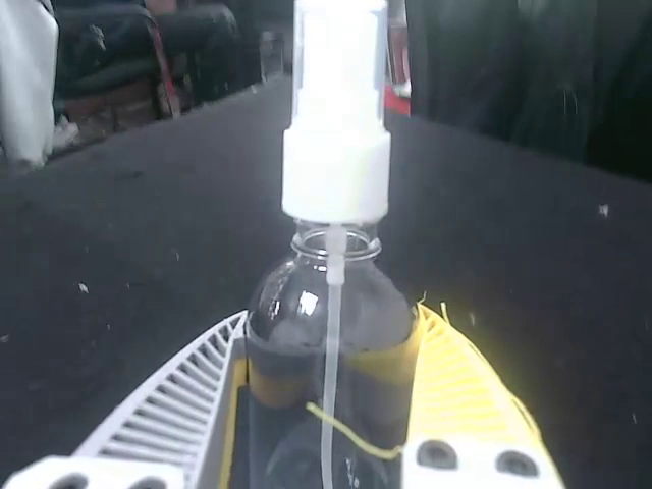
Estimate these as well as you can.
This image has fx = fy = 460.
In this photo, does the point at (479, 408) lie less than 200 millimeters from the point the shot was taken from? yes
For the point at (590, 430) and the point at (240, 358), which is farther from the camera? the point at (590, 430)
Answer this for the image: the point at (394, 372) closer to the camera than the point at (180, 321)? yes
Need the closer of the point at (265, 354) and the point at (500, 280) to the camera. the point at (265, 354)
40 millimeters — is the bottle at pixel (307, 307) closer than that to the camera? no
